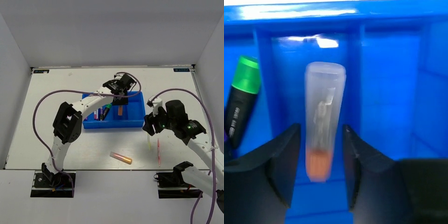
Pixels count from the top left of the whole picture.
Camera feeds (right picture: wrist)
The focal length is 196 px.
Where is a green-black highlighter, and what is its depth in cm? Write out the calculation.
Pixel: (242, 102)
Edge pixels: (229, 141), (253, 58)
Span in pixels = √((253 − 229)² + (141 − 58)²) = 86 px
True span ≈ 9.5 cm
Depth = focal length × true span ÷ span in pixels = 196 × 9.5 ÷ 86 = 21.7 cm
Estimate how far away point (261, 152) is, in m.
0.091
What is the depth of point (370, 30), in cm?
20.3
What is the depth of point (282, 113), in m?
0.223
